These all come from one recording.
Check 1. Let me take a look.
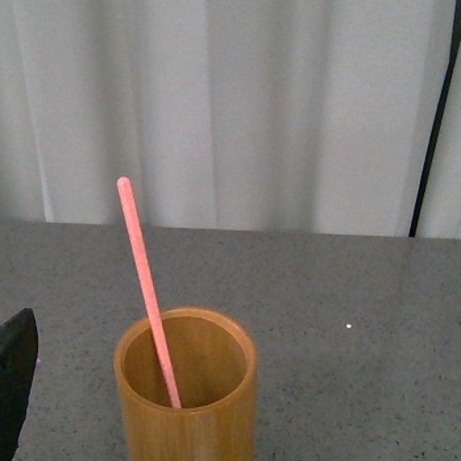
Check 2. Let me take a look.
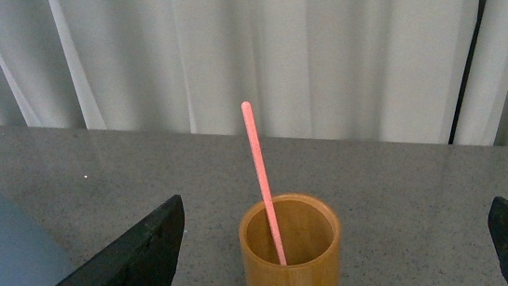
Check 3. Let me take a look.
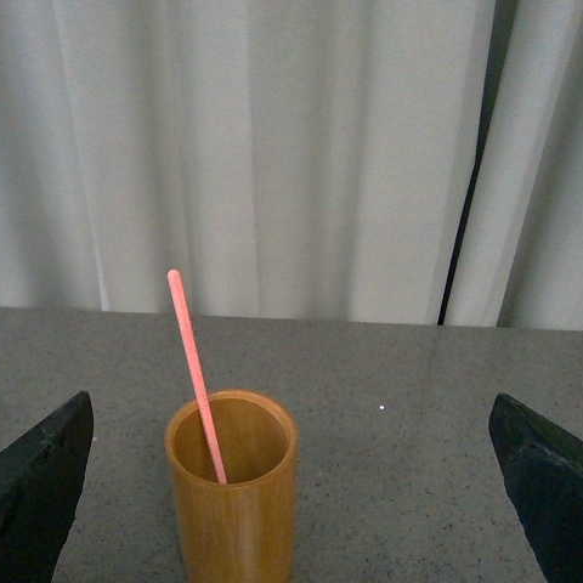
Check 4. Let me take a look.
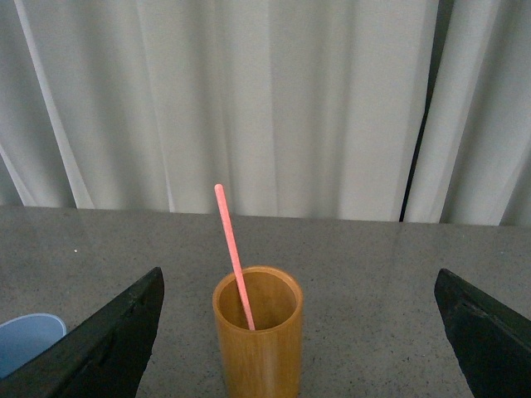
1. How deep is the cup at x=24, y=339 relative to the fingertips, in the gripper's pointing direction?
Approximately 12.0 centimeters.
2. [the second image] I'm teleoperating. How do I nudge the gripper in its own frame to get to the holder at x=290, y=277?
1.4 centimeters left, 15.3 centimeters down, 9.4 centimeters forward.
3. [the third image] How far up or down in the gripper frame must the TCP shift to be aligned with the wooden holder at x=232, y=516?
16.9 centimeters down.
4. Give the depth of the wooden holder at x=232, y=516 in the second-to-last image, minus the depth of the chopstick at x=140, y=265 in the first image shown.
-4.1 centimeters.
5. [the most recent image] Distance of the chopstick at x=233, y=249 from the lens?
Approximately 30.5 centimeters.
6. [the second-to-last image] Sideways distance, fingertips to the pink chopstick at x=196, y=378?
3.8 centimeters left.
